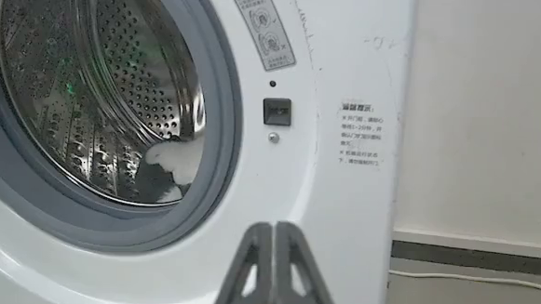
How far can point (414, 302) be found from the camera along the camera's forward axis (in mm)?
835

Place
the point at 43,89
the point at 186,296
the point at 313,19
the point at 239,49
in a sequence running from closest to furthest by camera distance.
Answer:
the point at 313,19 → the point at 239,49 → the point at 186,296 → the point at 43,89

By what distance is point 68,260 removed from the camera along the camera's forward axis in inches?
19.91

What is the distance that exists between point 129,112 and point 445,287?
2.252ft

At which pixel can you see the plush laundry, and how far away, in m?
[178, 158], 0.656 m

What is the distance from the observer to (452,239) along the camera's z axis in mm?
919

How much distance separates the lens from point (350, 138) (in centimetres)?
33.9

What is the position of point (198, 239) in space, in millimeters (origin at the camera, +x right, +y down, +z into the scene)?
(-71, 86, 440)

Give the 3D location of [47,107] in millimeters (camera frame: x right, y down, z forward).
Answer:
(-298, -59, 612)

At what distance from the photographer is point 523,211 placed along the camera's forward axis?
0.857 meters

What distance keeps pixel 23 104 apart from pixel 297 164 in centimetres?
38.3

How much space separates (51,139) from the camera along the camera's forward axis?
592mm

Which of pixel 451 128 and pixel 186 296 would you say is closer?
pixel 186 296

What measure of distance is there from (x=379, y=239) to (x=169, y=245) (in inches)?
8.57

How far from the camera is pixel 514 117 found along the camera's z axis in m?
0.811

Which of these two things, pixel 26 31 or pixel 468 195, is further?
pixel 468 195

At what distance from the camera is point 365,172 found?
0.344m

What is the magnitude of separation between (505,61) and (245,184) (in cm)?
59.6
